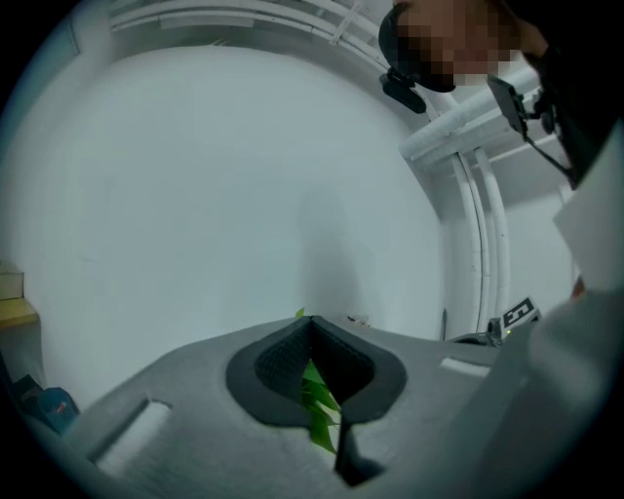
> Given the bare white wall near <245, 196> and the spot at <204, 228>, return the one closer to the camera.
spot at <204, 228>
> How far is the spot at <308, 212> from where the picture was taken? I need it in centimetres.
52.0
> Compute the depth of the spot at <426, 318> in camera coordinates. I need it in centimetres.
80.1
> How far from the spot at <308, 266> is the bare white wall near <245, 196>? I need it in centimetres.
31.3
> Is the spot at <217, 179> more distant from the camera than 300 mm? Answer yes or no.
yes
